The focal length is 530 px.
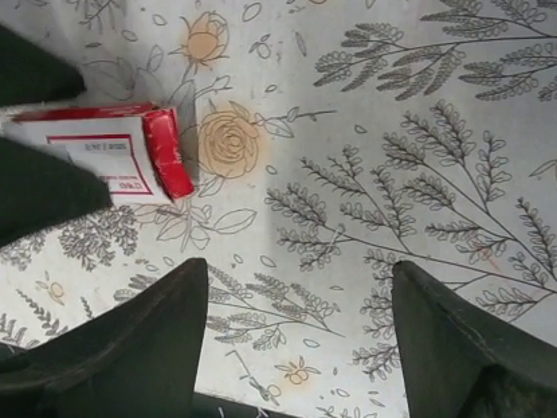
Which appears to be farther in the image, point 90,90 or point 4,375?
point 90,90

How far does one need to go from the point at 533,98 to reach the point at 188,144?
0.13 metres

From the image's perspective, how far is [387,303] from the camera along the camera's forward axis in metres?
0.19

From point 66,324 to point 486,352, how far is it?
23.3 cm

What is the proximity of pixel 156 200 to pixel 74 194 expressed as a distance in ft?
0.15

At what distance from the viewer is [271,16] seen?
184 mm

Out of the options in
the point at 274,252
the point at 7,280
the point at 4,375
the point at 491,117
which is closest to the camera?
the point at 4,375

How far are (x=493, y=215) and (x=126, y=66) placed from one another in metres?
0.15

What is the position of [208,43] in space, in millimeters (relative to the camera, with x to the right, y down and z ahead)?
(-26, -61, 196)

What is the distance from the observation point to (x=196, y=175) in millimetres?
212

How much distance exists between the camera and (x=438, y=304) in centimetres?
10.6

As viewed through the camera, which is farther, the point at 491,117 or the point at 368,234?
the point at 368,234

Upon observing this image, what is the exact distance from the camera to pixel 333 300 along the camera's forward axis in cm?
20.1

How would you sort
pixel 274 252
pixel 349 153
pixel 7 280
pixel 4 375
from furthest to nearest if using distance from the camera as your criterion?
pixel 7 280 → pixel 274 252 → pixel 349 153 → pixel 4 375

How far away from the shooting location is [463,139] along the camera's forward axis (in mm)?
167

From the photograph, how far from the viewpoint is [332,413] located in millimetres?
213

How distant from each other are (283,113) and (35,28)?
120mm

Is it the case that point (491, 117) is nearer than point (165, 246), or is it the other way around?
point (491, 117)

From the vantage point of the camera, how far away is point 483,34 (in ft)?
0.52

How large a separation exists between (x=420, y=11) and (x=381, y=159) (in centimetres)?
4.9

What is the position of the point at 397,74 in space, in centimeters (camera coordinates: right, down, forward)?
(3.9, -4.4, 17.1)

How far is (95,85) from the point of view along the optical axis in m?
0.22

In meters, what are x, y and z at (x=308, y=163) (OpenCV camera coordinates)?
(0.011, -0.017, 0.191)
